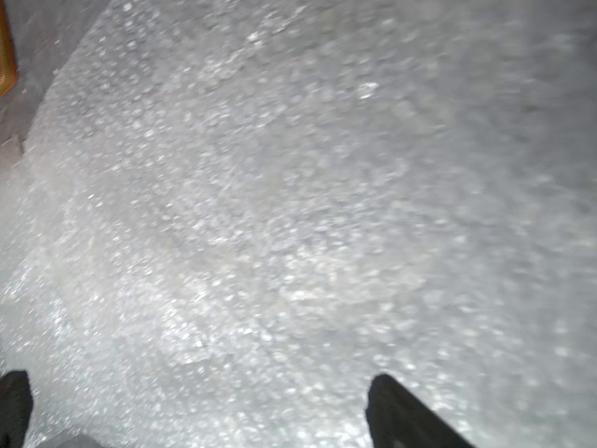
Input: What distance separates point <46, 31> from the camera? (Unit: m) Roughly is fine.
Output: 0.28 m.
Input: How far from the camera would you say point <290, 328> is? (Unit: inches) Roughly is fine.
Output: Close to 9 in.
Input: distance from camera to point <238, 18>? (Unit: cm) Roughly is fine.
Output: Depth: 20 cm.
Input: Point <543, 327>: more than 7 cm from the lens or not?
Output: yes
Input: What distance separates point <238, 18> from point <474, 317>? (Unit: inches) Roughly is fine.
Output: Around 7 in, point to point.
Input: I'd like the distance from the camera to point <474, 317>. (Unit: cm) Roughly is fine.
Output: 19 cm from the camera.
